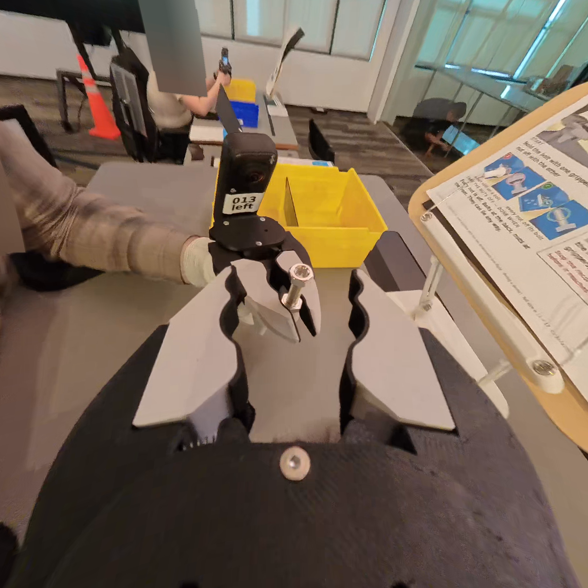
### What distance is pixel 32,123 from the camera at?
0.57 m

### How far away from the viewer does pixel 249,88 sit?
2.21 m

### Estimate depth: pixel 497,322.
0.22 m

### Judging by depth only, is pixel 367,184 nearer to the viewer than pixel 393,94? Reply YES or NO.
YES

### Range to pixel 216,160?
1.57 m

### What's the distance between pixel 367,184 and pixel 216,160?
1.23 m

